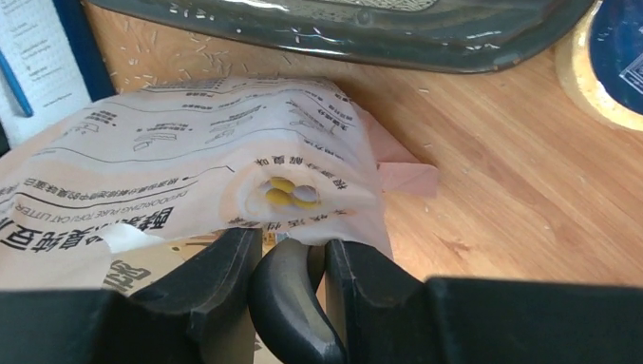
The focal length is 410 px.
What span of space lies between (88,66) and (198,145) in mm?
218

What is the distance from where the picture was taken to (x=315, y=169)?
0.537ft

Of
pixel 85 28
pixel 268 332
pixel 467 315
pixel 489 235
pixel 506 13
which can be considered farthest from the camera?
pixel 85 28

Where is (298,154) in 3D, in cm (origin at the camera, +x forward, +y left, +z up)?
(16.5, 1.0, 1.1)

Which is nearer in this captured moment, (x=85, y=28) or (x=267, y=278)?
(x=267, y=278)

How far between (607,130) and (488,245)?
10.9 centimetres

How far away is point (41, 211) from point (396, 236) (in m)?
0.25

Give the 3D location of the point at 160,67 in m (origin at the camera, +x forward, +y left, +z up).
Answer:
(0.342, 0.140, 0.100)

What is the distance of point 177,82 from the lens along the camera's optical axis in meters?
0.34

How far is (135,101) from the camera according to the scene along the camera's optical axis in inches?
9.45

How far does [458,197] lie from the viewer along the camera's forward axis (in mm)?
313

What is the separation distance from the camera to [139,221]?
14.9 cm

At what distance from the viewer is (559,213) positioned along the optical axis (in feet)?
0.98

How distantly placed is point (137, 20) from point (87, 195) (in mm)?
228

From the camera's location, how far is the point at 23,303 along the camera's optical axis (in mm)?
32

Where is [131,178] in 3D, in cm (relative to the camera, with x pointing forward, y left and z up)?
(17.7, 8.6, 0.2)

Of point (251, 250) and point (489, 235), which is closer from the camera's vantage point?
point (251, 250)

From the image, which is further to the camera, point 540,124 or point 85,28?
point 85,28

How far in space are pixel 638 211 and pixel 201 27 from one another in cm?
31.5

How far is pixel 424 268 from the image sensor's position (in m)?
0.34

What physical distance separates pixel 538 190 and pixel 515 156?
3.0 cm

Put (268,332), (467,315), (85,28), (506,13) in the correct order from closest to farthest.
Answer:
(467,315)
(268,332)
(506,13)
(85,28)

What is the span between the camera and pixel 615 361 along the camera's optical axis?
1.28 inches
